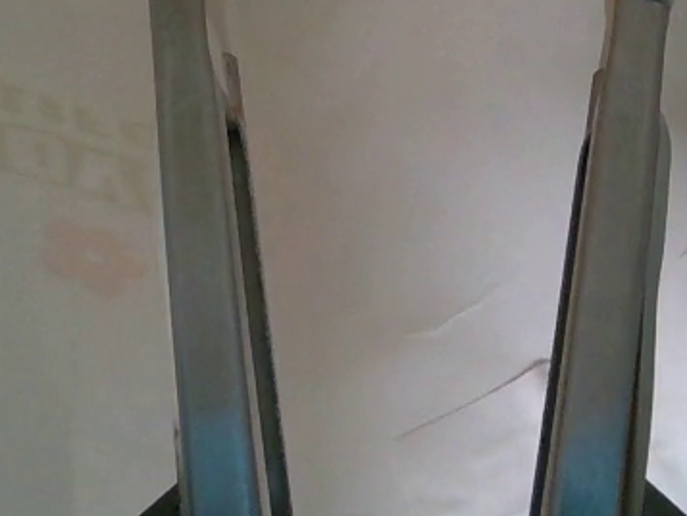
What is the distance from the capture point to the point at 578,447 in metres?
0.073

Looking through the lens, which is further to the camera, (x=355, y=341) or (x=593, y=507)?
(x=355, y=341)

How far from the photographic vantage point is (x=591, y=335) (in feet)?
0.250

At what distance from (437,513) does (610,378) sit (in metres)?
0.177

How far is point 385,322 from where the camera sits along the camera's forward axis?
245 mm

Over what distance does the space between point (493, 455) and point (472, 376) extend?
24 millimetres

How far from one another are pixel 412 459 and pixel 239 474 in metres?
0.176

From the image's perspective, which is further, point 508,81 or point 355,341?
point 355,341

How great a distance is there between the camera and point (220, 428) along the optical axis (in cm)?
7.7

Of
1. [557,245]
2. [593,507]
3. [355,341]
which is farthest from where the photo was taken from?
[355,341]

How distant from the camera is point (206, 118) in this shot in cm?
8.9

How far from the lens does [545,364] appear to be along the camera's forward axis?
0.201 m

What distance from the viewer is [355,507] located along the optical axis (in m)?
0.258

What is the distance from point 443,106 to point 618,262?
0.147 metres

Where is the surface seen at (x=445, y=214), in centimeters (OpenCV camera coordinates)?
(3.1, -1.3, 22.4)

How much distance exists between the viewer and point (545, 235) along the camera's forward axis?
199 millimetres

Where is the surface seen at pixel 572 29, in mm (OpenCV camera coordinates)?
(59, -59, 189)

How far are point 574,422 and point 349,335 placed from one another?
0.182 metres

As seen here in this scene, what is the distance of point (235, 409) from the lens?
7.7cm

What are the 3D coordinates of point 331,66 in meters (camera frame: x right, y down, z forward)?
(-0.003, -0.061, 0.239)

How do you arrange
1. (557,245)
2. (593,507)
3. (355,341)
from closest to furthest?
(593,507), (557,245), (355,341)

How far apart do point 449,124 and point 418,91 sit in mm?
14
